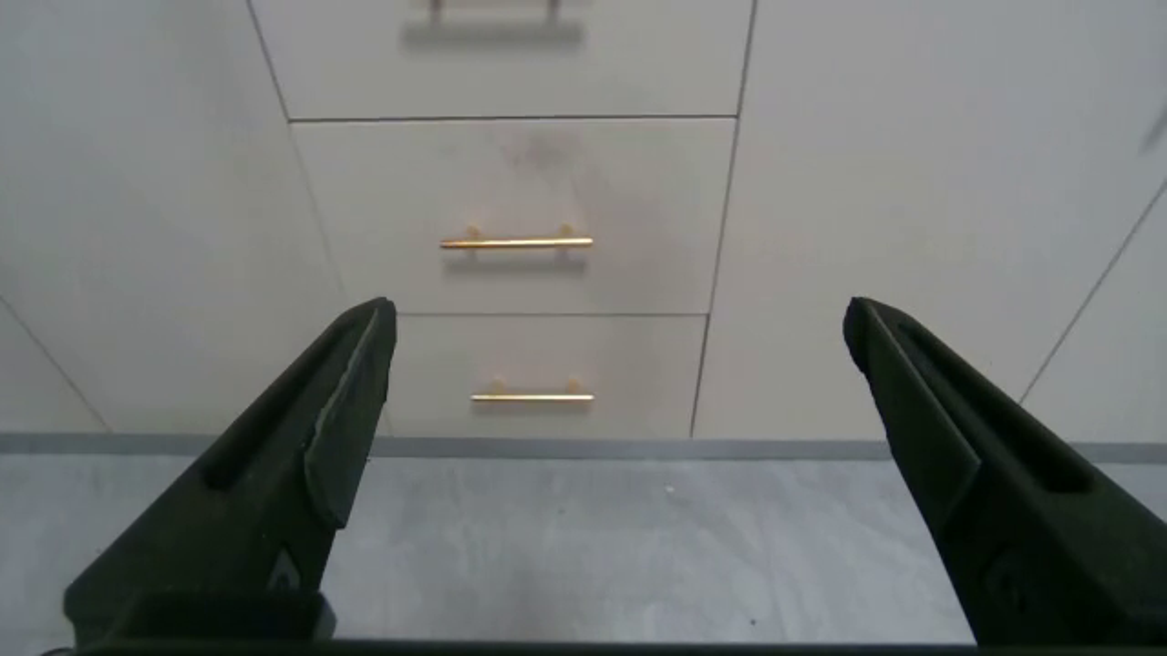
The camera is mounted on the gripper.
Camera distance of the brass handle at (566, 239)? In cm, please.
The brass handle at (566, 239) sits about 62.7 centimeters away.
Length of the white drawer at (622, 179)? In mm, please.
It measures roughly 407 millimeters.
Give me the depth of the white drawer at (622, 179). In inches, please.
Estimated at 23.0 inches.
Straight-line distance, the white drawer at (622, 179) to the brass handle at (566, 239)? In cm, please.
It's about 8.9 centimeters.
